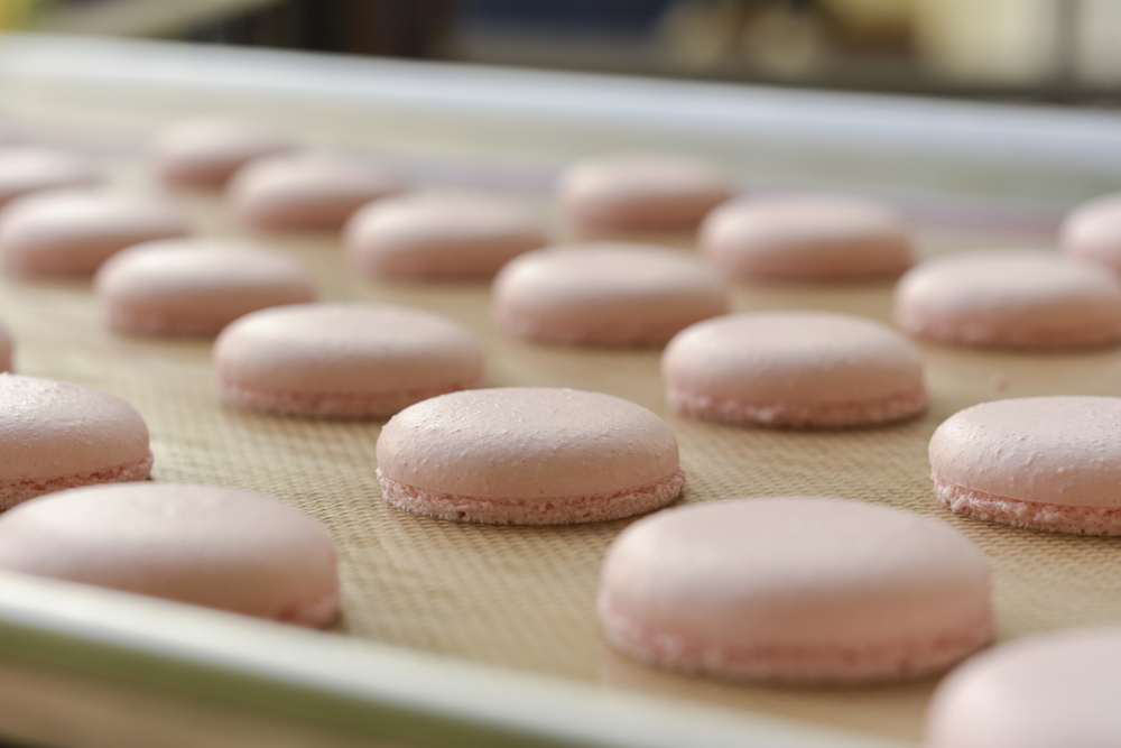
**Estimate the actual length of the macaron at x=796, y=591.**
It's 4.2 cm long.

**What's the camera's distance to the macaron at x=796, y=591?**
I'd estimate 24.2 cm.

